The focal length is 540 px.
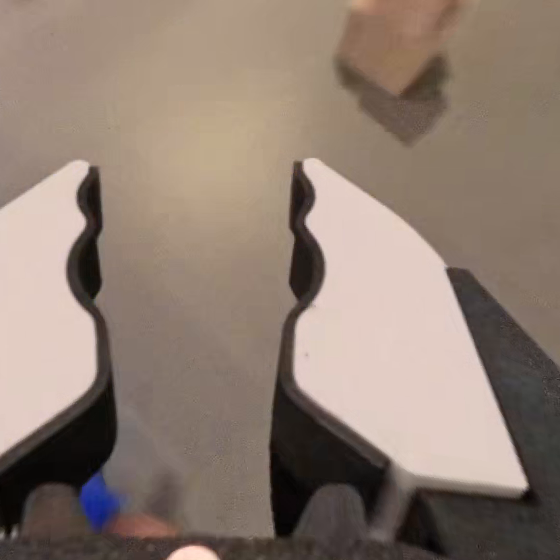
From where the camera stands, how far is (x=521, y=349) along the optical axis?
85 mm

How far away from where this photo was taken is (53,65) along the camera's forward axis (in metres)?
0.328

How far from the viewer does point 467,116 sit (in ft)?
1.134

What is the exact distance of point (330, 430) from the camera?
72 mm

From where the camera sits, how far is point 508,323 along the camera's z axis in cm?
8.9

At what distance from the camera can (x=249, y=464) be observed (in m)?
0.297
